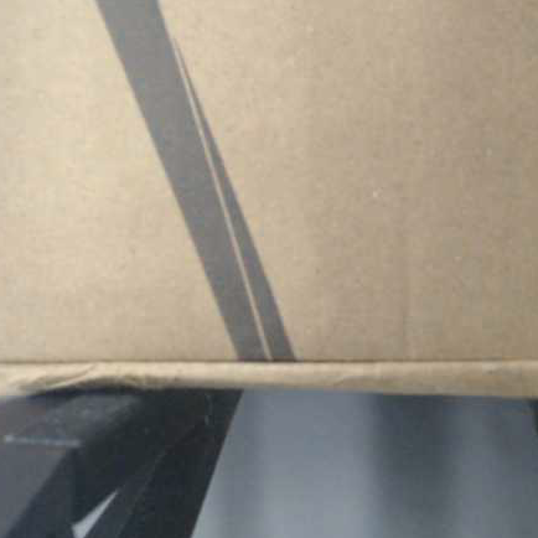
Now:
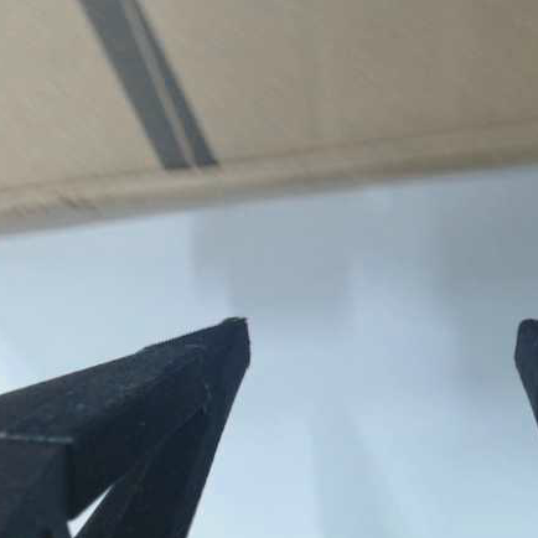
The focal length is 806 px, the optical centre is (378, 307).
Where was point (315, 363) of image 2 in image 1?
out of view
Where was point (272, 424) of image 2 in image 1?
out of view
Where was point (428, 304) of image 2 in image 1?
out of view
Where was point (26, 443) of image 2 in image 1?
on the gripper
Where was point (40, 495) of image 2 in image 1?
on the gripper
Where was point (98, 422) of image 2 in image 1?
on the gripper
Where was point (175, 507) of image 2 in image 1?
on the gripper
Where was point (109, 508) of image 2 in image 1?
on the gripper
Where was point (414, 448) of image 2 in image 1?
out of view
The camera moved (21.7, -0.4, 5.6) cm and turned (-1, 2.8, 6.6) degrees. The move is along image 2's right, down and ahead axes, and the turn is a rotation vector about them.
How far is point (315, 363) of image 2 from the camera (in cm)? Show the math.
In image 1: out of view, so can't triangulate
Depth ≈ 26.4 cm
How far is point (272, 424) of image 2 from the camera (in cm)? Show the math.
In image 1: out of view, so can't triangulate
Depth ≈ 26.8 cm
